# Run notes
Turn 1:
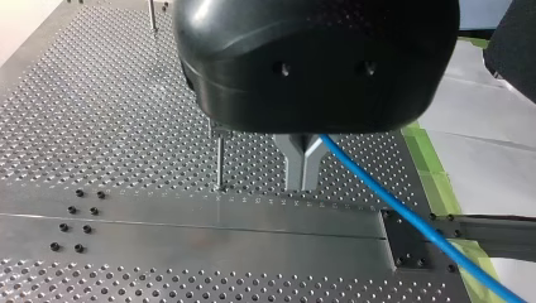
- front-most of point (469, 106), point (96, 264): point (96, 264)
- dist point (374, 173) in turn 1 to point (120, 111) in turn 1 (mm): 464
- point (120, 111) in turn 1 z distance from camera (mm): 697
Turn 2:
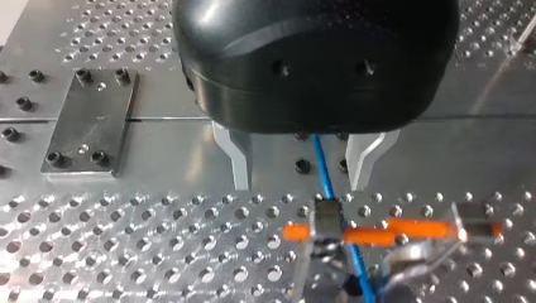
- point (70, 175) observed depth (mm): 263
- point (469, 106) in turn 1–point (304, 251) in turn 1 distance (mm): 556
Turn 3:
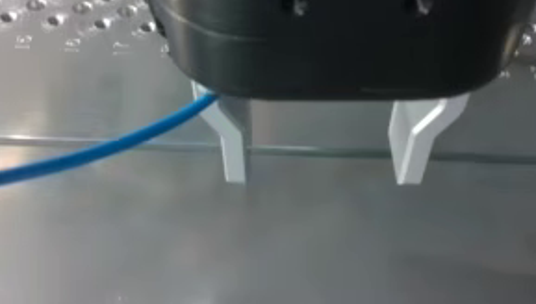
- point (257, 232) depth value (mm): 200
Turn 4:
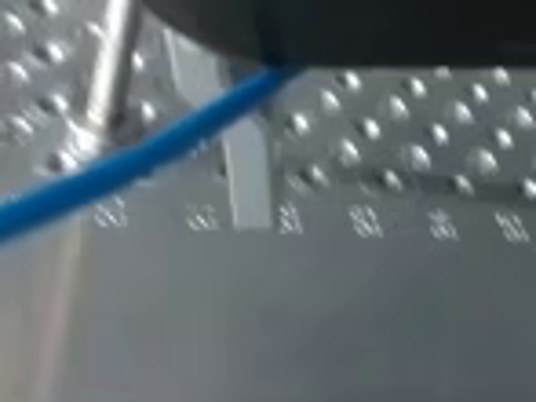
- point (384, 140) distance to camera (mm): 285
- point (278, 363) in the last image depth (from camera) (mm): 222
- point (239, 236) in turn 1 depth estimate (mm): 535
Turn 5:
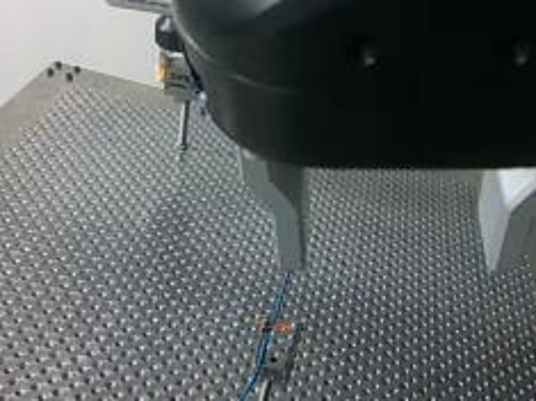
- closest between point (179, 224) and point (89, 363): point (89, 363)
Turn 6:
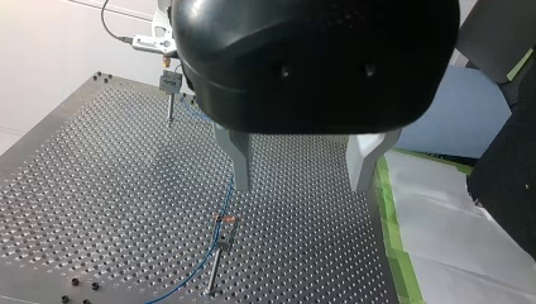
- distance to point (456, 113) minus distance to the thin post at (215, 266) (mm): 719
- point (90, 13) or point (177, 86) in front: point (177, 86)
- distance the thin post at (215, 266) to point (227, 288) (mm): 67
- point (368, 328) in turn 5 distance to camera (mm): 769
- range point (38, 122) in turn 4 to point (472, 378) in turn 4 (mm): 113
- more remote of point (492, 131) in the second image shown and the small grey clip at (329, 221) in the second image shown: point (492, 131) in the second image shown
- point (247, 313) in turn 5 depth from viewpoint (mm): 761
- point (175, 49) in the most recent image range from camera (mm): 784
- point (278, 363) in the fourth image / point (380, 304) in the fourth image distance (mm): 31
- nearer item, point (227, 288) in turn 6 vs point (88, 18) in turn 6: point (227, 288) in turn 6
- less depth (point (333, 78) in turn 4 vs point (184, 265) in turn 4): point (184, 265) in turn 4
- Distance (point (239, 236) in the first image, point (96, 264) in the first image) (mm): 184
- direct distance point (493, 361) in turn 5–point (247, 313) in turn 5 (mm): 283
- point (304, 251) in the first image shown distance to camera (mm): 528
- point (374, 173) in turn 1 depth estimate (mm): 652
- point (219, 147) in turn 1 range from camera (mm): 535
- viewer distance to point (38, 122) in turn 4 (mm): 257
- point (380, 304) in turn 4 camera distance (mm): 242
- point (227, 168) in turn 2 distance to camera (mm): 269
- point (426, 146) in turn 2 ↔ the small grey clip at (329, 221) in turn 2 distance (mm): 236
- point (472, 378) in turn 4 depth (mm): 232
